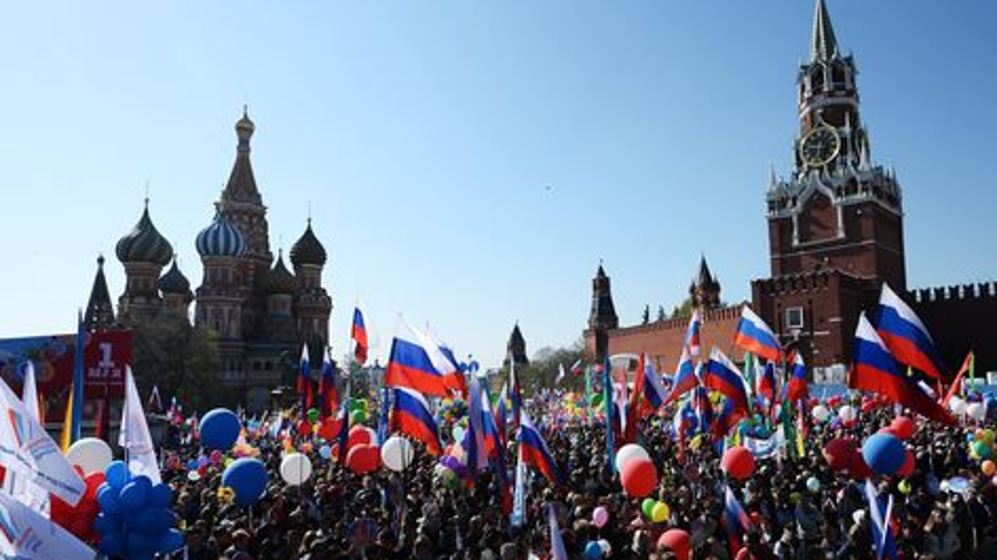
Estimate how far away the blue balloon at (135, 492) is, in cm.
669.1
